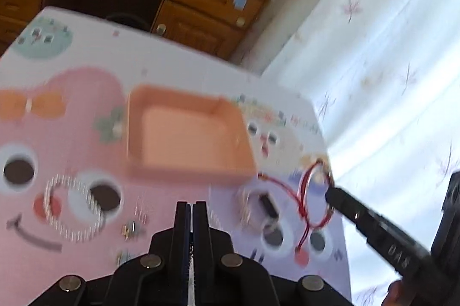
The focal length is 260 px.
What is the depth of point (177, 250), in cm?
8.5
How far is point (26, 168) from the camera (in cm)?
27.1
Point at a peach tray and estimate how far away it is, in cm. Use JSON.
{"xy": [181, 136], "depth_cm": 39.1}
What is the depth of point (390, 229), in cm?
14.2
